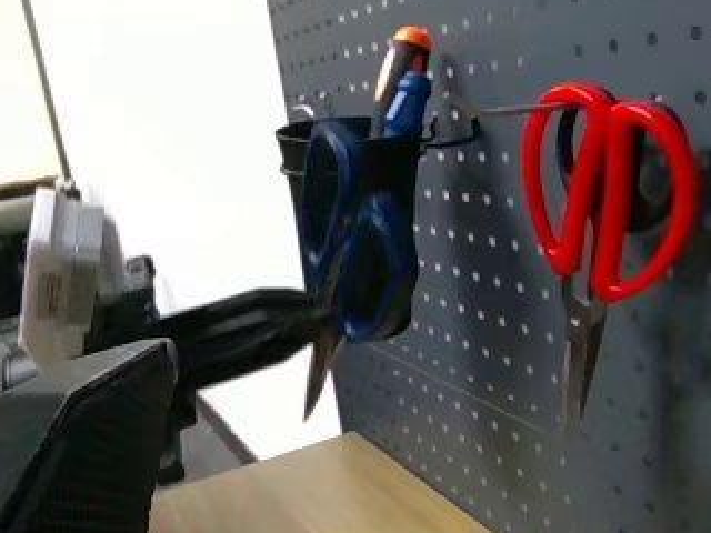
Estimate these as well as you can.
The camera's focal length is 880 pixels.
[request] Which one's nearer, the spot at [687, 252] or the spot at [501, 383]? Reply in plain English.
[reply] That's the spot at [687, 252].
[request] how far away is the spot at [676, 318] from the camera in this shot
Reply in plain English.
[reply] Close to 36.1 cm.
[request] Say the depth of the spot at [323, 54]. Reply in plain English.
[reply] Its depth is about 65.9 cm.
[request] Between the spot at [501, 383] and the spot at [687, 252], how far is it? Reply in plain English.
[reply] The distance is about 20.4 cm.
